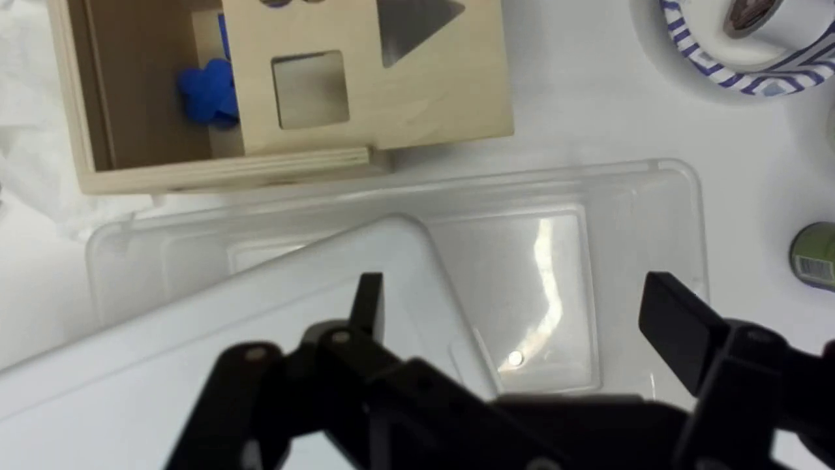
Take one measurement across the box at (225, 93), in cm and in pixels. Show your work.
Actual size: about 21.6 cm
Edge pixels: (65, 97), (507, 87)
Size in pixels = sqrt((507 - 65)^2 + (97 - 87)^2) = 442 px
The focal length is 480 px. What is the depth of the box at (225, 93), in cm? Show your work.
Depth = focal length * actual size / size in pixels = 480 * 21.6 / 442 = 23.5 cm
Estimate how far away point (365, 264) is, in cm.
24.4
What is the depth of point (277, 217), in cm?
37.3
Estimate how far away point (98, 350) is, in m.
0.236
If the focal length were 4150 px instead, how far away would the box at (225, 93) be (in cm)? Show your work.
Depth = focal length * actual size / size in pixels = 4150 * 21.6 / 442 = 202.8 cm
